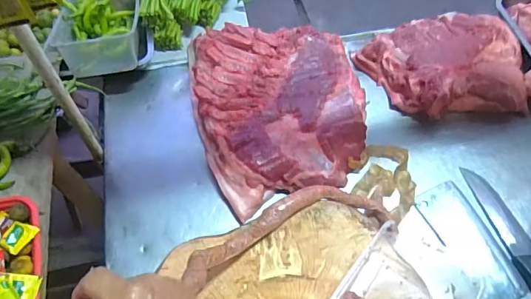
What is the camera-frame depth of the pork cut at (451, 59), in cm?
87.9
